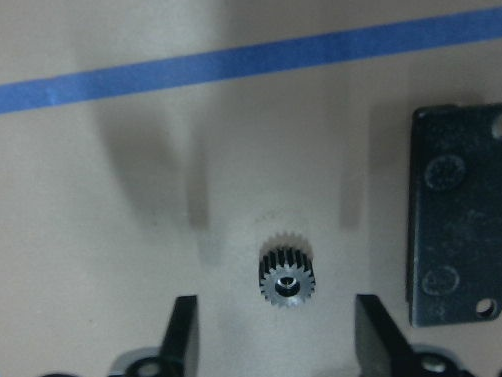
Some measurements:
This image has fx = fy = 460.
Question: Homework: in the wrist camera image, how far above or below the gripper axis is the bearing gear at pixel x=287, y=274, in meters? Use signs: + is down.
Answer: -0.009

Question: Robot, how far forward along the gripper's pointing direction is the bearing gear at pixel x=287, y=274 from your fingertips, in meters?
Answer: 0.018

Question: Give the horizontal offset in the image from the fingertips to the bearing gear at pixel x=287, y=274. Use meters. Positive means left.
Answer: -0.006

